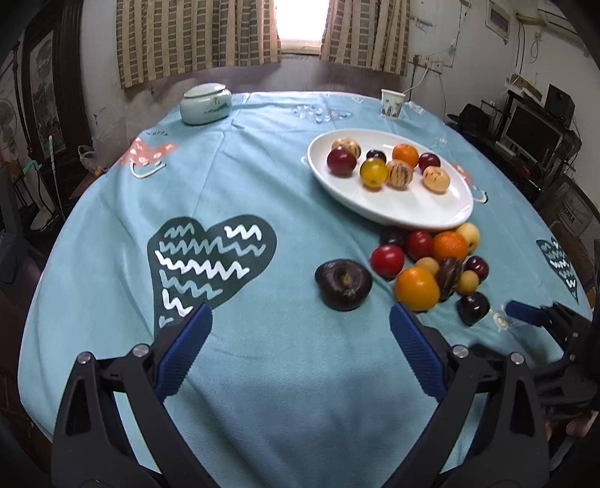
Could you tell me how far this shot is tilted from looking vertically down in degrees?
41
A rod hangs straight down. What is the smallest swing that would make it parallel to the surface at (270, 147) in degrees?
90
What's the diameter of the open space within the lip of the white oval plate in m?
0.247
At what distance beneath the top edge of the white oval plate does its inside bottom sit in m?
0.029
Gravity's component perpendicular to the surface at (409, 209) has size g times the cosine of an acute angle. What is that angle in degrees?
0
